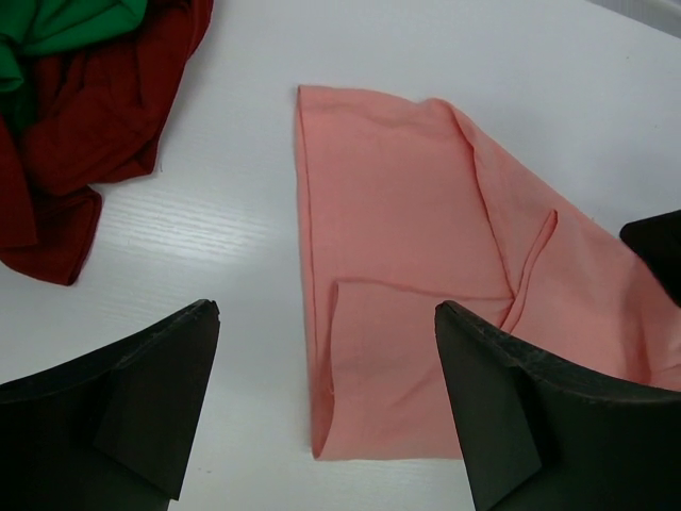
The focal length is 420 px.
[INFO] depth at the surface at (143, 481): 9cm
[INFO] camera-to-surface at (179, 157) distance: 31cm
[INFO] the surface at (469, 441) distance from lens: 11cm
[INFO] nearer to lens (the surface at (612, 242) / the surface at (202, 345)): the surface at (202, 345)
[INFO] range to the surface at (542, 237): 36cm
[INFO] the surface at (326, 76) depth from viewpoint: 33cm
